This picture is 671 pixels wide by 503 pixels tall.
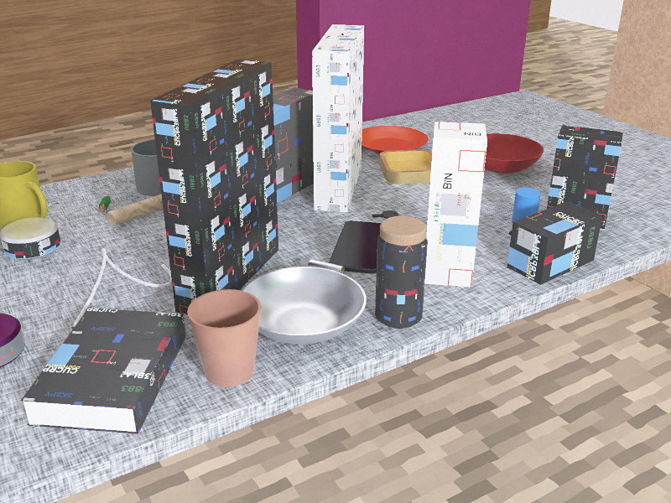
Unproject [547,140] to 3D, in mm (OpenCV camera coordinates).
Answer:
(461, -242, 1595)

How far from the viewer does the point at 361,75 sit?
4.387 feet

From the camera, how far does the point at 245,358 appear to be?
83.8 centimetres

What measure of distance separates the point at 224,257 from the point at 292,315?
119 mm

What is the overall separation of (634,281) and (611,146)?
1383 millimetres

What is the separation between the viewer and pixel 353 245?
1.146m

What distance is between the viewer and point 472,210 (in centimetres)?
99.4

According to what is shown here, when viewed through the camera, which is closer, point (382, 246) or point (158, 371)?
point (158, 371)

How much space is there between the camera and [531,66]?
4829 mm

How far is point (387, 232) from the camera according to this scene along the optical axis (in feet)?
2.954

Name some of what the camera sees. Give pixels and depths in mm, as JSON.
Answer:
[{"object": "box", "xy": [337, 116], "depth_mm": 1189}]

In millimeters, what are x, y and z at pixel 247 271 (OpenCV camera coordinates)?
(-126, 28, 1056)

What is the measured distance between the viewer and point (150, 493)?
62.74 inches

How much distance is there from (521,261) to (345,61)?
409 millimetres

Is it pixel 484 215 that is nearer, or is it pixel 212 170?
pixel 212 170

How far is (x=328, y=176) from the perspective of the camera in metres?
1.242

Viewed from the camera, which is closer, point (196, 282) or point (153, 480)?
point (196, 282)

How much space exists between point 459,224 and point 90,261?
0.555m
